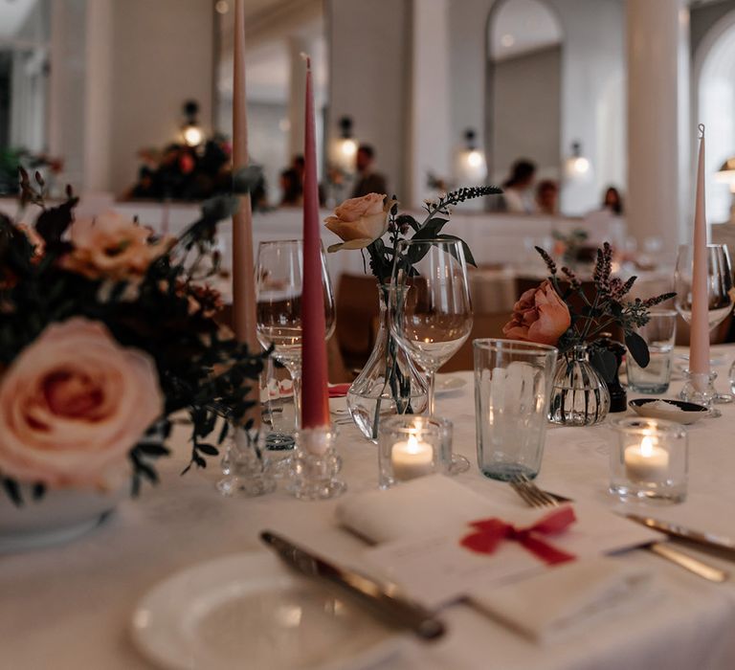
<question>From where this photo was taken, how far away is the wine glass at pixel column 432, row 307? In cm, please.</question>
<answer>109.9 centimetres.</answer>
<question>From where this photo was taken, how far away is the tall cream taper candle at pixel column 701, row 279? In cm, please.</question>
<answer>132.7 centimetres.</answer>
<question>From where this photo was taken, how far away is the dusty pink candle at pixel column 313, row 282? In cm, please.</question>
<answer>98.3 centimetres.</answer>
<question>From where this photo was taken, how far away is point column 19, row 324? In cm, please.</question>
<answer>82.7 centimetres.</answer>
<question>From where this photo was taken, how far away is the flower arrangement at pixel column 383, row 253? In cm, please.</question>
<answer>118.1 centimetres.</answer>
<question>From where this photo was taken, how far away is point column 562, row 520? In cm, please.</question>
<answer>87.1 centimetres.</answer>
